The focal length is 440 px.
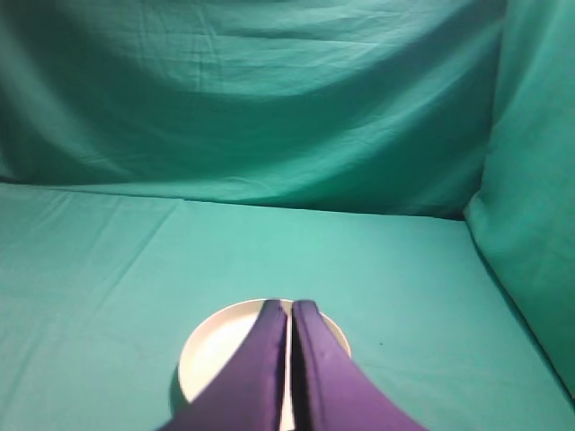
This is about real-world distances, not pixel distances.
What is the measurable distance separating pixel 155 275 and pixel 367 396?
61.5 cm

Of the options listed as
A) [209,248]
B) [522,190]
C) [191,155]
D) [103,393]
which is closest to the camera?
[103,393]

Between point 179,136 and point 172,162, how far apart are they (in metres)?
0.06

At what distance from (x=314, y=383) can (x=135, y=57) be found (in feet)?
2.60

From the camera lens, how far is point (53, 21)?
0.76 metres

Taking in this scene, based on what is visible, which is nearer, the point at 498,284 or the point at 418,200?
the point at 498,284

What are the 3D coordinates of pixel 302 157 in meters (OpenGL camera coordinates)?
(0.023, 0.076, -0.806)

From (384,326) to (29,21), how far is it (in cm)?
76.5

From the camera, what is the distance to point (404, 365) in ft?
1.65

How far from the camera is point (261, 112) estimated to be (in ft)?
2.55

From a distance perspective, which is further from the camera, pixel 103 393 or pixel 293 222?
pixel 293 222

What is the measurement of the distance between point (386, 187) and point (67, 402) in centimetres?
58.1

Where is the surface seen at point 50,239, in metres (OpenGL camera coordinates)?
(-0.394, -0.066, -0.733)

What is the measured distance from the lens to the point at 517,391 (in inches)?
18.48

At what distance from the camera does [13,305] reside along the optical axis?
0.59 meters

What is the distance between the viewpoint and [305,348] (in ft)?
0.29

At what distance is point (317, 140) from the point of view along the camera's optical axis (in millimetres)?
786

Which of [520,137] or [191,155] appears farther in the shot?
[191,155]

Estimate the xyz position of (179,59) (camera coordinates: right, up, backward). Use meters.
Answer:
(-0.189, 0.239, -0.758)

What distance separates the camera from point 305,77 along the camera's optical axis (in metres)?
0.74

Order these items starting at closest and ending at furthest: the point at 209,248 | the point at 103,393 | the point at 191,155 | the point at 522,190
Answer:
the point at 103,393
the point at 522,190
the point at 209,248
the point at 191,155

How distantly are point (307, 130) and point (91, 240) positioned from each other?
0.41 meters

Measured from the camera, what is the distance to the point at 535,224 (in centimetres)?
53.3
